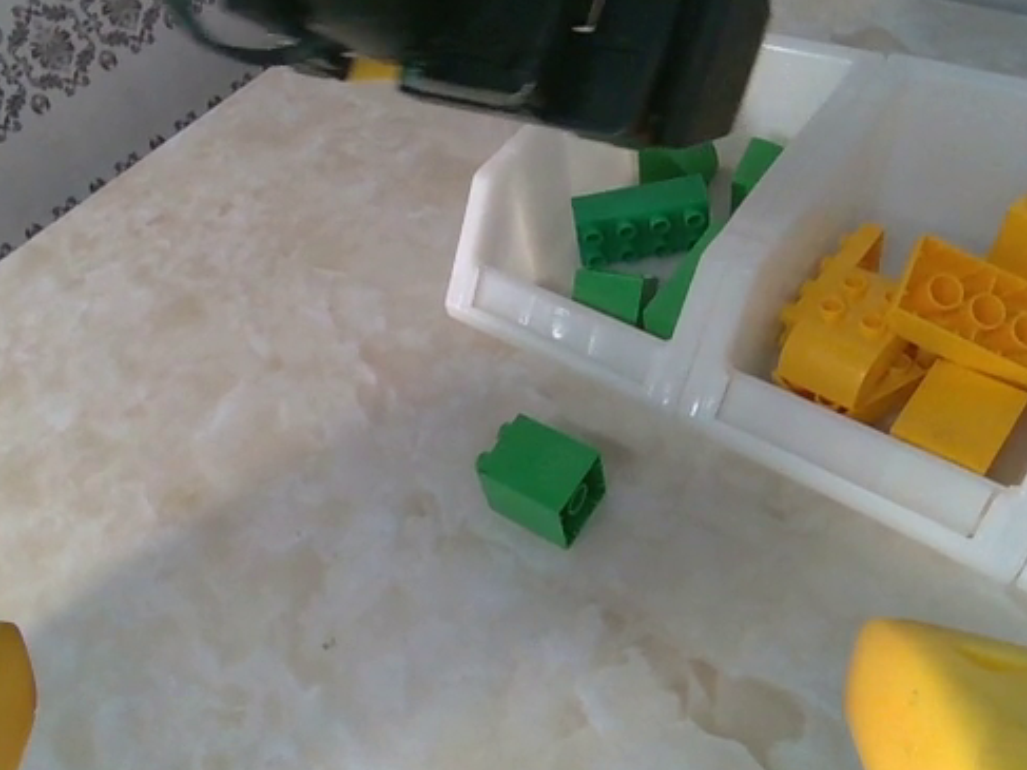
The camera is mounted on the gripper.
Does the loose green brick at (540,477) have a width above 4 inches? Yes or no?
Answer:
no
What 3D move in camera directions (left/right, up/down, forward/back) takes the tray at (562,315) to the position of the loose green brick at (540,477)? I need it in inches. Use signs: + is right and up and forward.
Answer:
[-0.5, -2.5, -1.3]
